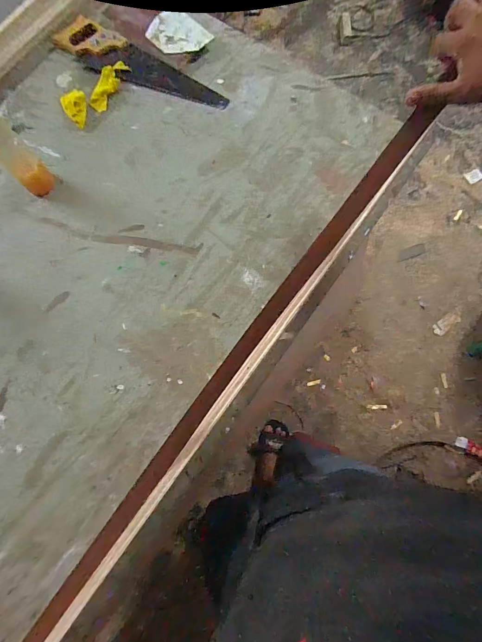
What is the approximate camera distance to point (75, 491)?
0.557m

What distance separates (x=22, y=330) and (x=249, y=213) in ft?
1.618

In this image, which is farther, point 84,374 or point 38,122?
point 38,122

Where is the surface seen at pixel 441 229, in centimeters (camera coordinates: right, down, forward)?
(91.8, -41.9, 154.1)

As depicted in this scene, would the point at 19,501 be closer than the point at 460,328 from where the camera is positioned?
Yes

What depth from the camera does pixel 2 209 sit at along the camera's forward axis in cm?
69.3

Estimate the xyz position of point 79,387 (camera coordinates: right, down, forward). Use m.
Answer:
(-0.285, 0.118, 0.595)

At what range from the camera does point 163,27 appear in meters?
0.748

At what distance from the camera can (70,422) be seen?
0.577 metres

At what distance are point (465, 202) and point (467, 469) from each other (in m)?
1.174

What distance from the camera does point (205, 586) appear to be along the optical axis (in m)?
0.533

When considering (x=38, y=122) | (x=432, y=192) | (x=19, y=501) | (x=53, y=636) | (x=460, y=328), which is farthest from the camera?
(x=432, y=192)

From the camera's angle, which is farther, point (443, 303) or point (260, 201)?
point (443, 303)

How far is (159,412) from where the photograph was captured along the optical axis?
1.919 ft

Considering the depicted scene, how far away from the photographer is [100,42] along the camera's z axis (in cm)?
75.1

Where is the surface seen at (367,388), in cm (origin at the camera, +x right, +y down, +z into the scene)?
(53.4, 28.4, 141.8)

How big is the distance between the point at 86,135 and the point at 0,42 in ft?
1.040

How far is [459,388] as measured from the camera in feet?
4.504

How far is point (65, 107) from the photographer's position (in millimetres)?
717

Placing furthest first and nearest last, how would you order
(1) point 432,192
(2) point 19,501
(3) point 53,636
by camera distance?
(1) point 432,192, (2) point 19,501, (3) point 53,636

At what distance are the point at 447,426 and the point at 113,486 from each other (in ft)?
4.388

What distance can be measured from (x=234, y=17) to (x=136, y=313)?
228.4cm

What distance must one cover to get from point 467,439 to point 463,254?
0.796 m
